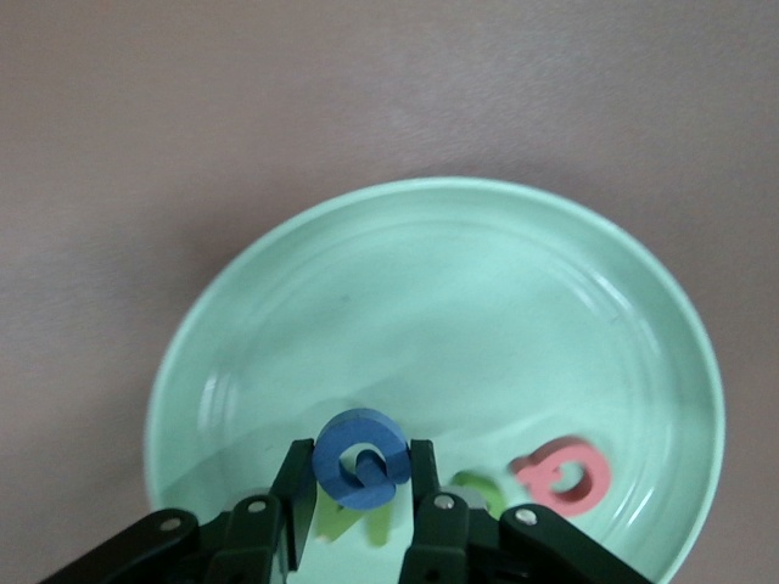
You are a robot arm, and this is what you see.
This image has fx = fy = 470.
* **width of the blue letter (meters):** 0.031
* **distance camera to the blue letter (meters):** 0.151
